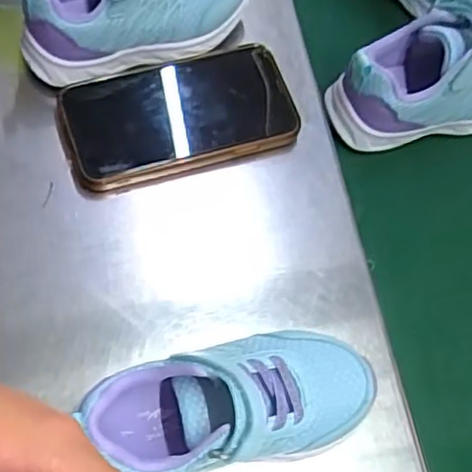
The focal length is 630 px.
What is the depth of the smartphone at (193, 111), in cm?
42.3
